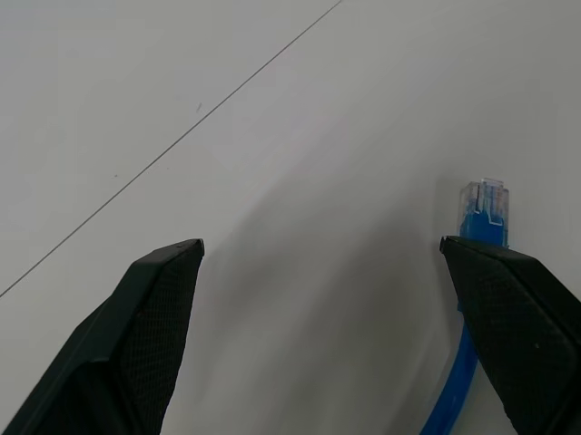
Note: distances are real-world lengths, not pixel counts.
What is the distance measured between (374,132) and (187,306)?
0.094m

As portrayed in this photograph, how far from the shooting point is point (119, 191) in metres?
0.142

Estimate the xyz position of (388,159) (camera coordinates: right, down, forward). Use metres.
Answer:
(0.038, -0.022, 0.131)

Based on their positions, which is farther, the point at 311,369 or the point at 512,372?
the point at 311,369

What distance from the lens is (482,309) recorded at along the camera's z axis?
3.15 inches

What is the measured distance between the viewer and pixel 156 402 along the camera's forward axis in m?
0.069

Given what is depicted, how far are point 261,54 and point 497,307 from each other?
147 mm

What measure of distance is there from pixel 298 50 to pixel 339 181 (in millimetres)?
78

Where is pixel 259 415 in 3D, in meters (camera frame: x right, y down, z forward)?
(-0.007, 0.054, 0.097)

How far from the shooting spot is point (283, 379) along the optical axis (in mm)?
100

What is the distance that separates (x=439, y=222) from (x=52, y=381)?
0.110m

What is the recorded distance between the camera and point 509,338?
70 millimetres

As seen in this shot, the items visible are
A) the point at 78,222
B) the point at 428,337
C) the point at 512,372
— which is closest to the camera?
the point at 512,372

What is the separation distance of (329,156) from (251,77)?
60 millimetres

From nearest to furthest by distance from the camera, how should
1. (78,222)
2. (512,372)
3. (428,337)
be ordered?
1. (512,372)
2. (428,337)
3. (78,222)

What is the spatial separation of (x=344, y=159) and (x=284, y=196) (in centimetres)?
2.7

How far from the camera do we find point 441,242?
0.341 ft

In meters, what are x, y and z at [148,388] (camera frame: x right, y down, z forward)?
(-0.025, 0.032, 0.066)

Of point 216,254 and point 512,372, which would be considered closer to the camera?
point 512,372

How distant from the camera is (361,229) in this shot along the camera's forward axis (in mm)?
120

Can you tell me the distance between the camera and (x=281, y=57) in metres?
0.167

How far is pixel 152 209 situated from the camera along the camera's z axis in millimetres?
137

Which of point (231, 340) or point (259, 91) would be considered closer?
point (231, 340)
